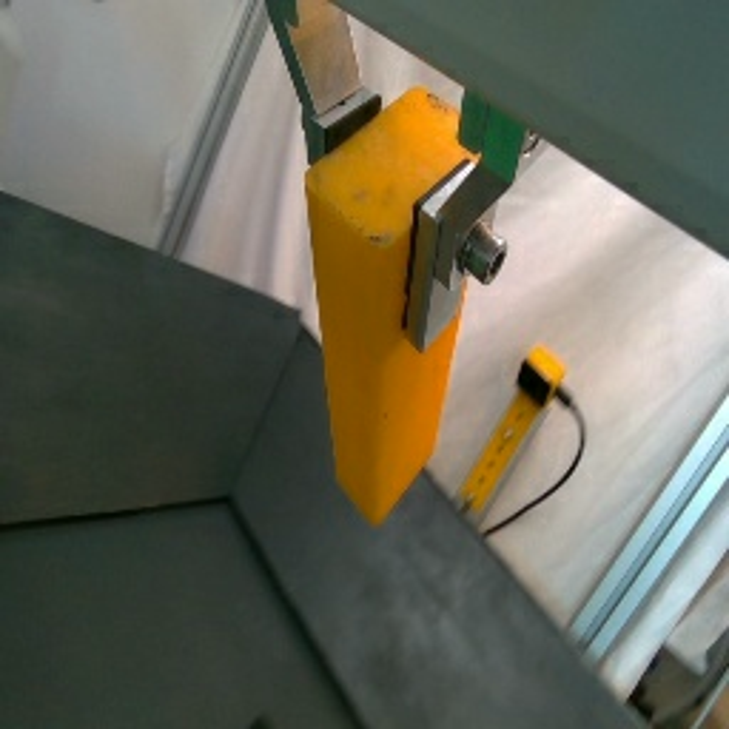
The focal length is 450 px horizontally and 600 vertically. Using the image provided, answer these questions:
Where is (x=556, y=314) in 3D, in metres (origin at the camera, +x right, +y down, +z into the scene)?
(0.265, -0.053, 0.586)

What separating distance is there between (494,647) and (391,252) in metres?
0.44

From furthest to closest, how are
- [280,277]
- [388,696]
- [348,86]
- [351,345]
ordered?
[280,277] > [388,696] > [351,345] > [348,86]

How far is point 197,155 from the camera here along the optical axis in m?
0.96

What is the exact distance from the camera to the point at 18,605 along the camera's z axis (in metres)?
0.33

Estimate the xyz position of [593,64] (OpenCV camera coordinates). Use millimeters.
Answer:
(35, -33, 64)

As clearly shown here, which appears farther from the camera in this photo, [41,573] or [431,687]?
[431,687]

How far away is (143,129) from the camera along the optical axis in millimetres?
926

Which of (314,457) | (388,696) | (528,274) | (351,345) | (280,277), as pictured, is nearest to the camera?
(351,345)

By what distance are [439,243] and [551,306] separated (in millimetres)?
533

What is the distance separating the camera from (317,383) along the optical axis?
2.066 feet

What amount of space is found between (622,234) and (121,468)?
2.029 feet

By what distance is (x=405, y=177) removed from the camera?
126mm

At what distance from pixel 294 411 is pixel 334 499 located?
114 mm

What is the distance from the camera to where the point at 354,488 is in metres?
0.23

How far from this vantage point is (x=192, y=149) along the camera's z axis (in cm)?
96.8

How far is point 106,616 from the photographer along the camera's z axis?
0.36 m

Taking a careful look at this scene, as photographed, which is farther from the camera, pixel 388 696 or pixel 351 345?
pixel 388 696

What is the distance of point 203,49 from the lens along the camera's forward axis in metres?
0.94

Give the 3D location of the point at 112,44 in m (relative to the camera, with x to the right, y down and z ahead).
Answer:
(-0.459, -0.458, 0.832)

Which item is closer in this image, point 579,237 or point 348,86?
point 348,86

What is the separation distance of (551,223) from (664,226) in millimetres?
133

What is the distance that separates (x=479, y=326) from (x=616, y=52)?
1.938ft
